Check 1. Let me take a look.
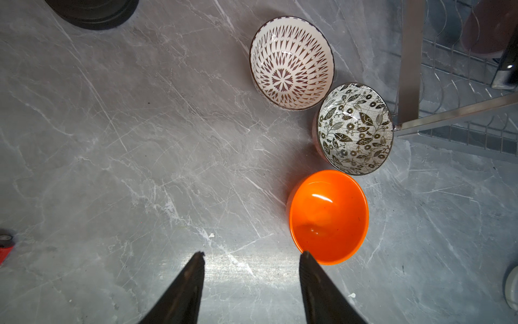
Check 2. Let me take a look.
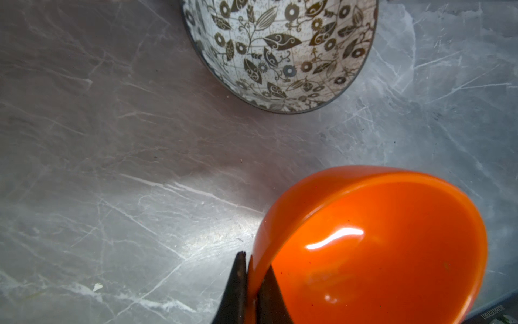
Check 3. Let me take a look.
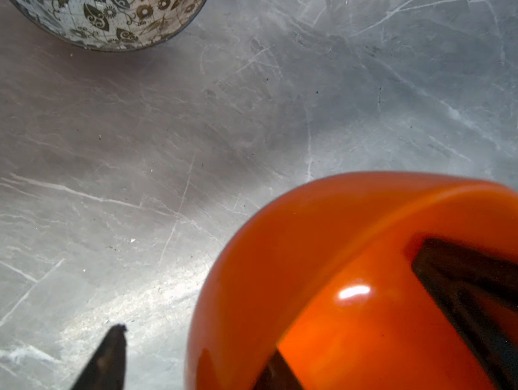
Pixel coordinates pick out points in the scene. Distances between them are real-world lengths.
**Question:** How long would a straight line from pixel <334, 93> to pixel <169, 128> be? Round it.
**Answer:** approx. 0.14 m

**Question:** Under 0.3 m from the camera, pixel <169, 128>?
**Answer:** yes

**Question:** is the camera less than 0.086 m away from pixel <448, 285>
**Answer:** no

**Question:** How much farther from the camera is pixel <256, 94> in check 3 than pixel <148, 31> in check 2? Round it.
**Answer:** 0.10 m

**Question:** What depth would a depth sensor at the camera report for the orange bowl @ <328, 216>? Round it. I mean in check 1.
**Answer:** approx. 0.27 m

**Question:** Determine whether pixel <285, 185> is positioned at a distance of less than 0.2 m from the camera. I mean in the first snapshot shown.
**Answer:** no

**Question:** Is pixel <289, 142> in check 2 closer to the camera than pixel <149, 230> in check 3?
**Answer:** yes

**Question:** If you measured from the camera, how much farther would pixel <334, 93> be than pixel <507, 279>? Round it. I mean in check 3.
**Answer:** approx. 0.15 m

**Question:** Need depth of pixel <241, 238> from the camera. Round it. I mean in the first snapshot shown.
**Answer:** approx. 0.26 m

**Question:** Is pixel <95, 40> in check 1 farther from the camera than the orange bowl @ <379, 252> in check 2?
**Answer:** yes

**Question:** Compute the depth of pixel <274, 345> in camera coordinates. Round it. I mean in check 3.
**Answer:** approx. 0.07 m

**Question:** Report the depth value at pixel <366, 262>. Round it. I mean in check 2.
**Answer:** approx. 0.12 m

